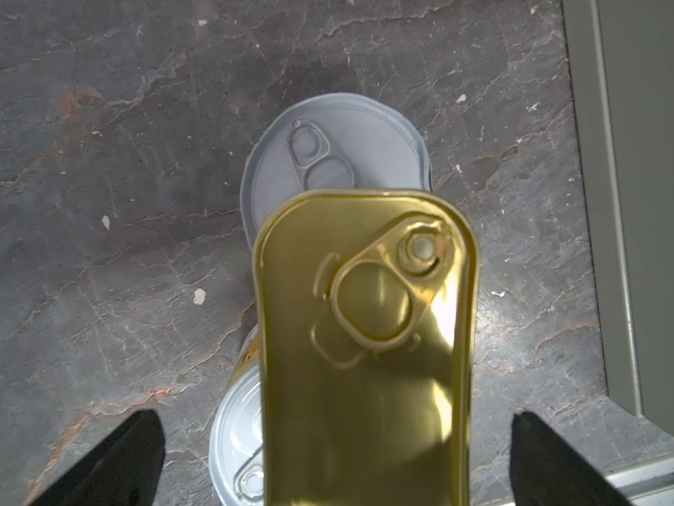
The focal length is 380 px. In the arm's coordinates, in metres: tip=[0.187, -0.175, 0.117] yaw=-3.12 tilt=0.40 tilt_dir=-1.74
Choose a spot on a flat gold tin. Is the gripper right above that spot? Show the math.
Flat gold tin: at (363, 392)
Spot straight below the gripper: (327, 437)
Gap right in the image ≈ 0.008 m
Gap up in the image ≈ 0.012 m
Image right, in the arm's axes = (cos(yaw), sin(yaw)) = (cos(-3.12), sin(-3.12)) = (-1.000, -0.022)
Image up, in the arm's axes = (-sin(yaw), cos(yaw)) = (0.022, -1.000)
Move = gap right * image right + gap up * image up = 0.008 * (-1.000, -0.022) + 0.012 * (0.022, -1.000) = (-0.008, -0.012) m
Target = tip + move = (0.187, -0.175) + (-0.008, -0.012) = (0.179, -0.187) m
Length of the move = sqrt((-0.008)^2 + (-0.012)^2) = 0.014 m
Lined up (within 0.02 m)? 0.014 < 0.02, so yes
